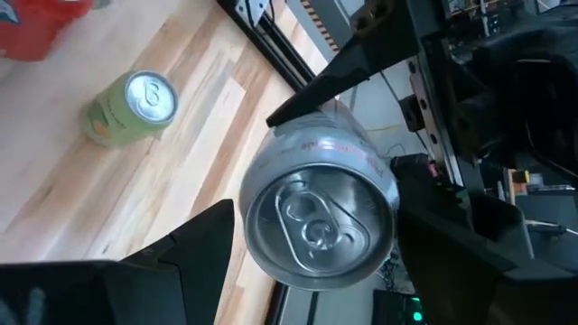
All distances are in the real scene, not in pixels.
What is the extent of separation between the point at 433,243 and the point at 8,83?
1.356ft

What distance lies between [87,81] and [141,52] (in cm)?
9.0

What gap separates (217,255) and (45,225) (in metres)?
0.34

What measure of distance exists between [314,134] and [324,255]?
0.05 metres

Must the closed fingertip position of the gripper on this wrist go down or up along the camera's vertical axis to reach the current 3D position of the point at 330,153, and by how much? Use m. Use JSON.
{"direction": "up", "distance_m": 0.022}

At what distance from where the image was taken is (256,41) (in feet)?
1.95

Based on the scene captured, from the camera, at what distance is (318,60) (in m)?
0.78

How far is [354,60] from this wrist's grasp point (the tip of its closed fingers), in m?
0.07

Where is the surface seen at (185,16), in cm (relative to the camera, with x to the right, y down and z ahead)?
(-17.6, -24.5, 47.8)

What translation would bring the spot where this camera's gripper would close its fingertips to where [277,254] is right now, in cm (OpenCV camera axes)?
(-1.6, 1.5, 0.0)

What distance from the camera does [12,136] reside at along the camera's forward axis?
0.974 feet

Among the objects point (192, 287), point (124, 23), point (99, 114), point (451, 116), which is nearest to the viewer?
point (192, 287)

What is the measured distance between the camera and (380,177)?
0.338 ft

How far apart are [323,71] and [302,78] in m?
0.58

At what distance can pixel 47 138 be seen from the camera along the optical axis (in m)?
0.32

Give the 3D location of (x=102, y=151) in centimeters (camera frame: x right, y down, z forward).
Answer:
(-23.7, -1.6, 36.0)

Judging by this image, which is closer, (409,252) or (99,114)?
(409,252)

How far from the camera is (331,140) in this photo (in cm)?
10.4

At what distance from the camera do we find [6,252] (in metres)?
0.28

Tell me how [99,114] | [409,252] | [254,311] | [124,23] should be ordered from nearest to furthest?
[409,252]
[99,114]
[124,23]
[254,311]

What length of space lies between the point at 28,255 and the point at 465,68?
1.357 ft

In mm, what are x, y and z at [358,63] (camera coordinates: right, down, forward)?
(32, -47, 135)

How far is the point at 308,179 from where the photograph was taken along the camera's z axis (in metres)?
0.10

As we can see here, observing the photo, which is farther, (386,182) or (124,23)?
(124,23)

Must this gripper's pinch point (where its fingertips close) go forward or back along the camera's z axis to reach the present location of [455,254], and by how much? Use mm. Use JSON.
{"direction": "back", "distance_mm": 33}

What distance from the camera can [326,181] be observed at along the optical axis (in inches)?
3.97
